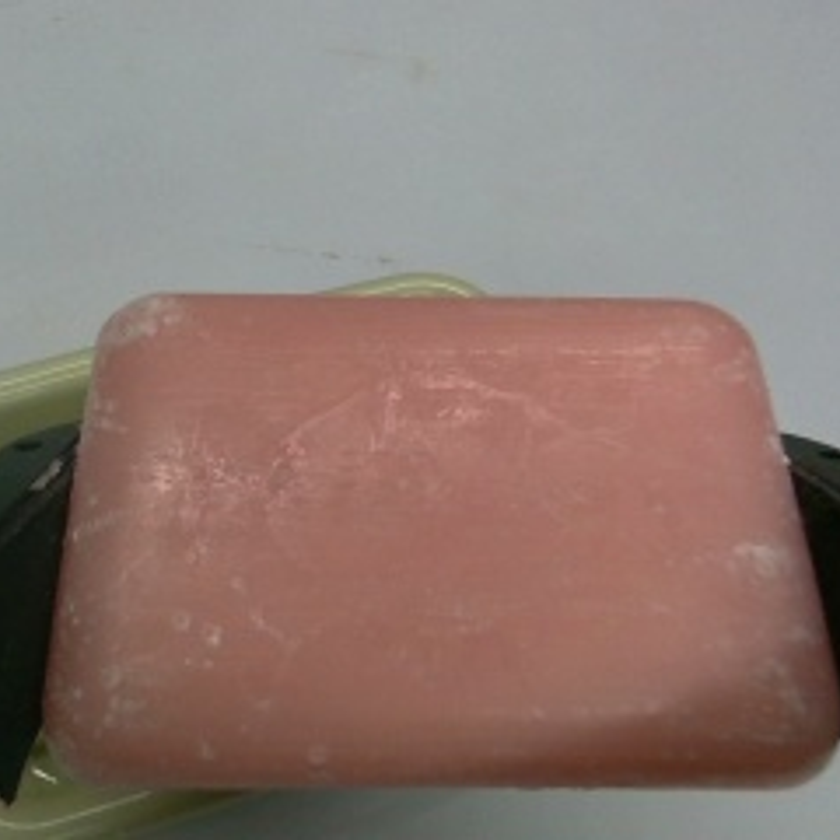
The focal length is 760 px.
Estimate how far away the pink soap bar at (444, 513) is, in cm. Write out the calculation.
Physical span ~ 4.7 cm
Edge pixels: (444, 299), (444, 782)
Apparent span = 782 - 299 = 483 px
Depth = focal length * physical span / apparent span = 760 * 4.7 / 483 = 7.4 cm
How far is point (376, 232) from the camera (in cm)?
20.3
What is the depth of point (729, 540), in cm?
7.2
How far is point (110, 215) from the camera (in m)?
0.201
